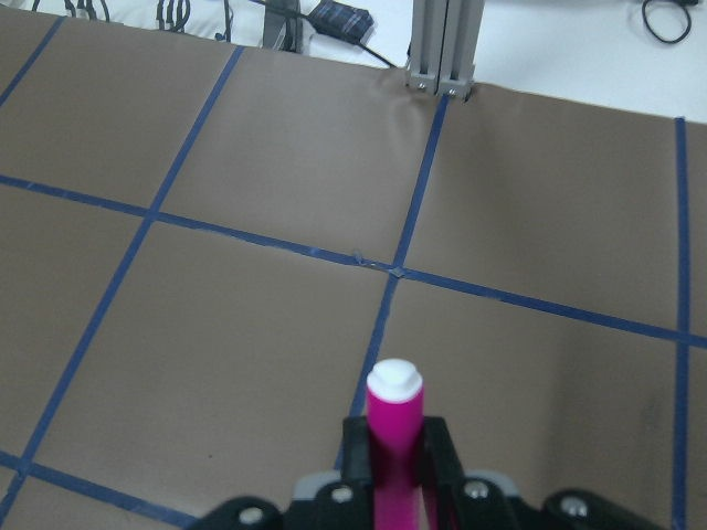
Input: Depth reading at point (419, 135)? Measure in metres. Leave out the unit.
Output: 0.525
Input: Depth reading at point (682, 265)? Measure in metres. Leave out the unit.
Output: 0.449
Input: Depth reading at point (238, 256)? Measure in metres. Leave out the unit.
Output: 0.477
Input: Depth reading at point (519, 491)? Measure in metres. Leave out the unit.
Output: 0.378
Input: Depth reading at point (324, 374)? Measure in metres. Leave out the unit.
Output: 0.424
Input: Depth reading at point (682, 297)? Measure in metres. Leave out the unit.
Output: 0.436
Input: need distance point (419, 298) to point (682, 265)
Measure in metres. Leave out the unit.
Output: 0.232
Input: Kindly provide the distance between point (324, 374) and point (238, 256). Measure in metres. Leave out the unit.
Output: 0.139
